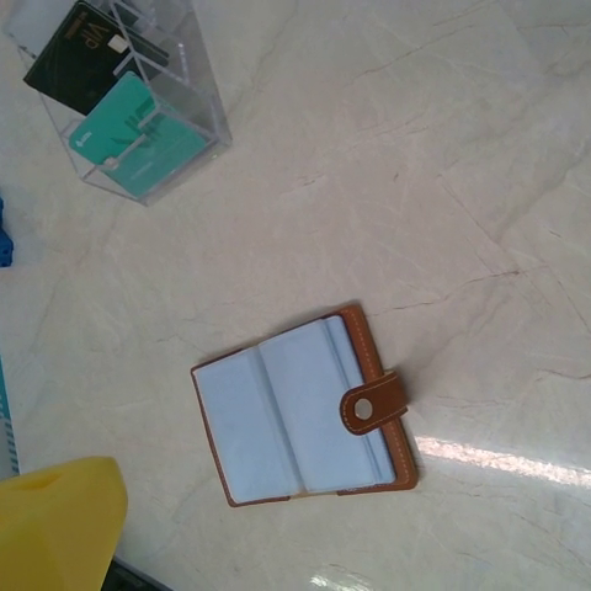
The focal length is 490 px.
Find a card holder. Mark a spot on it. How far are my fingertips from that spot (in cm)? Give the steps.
Where the fingertips would meet: pixel (363, 479), depth ≈ 9.3 cm
Card holder: pixel (289, 434), depth ≈ 29.6 cm
Ahead = object depth - fingertip depth = 29.6 - 9.3 = 20.3 cm
Right of the fingertips ≈ -4.2 cm
Down from the fingertips ≈ 4.9 cm
Distance = sqrt(ahead^2 + right^2 + down^2) = sqrt(20.3^2 + (-4.2)^2 + 4.9^2) = 21.3 cm
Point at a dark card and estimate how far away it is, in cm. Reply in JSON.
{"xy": [73, 70], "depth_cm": 30.0}
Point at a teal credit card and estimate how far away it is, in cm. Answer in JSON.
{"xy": [111, 128], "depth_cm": 30.4}
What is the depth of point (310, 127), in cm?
26.8
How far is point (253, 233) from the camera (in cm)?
30.5
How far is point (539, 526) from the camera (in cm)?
22.5
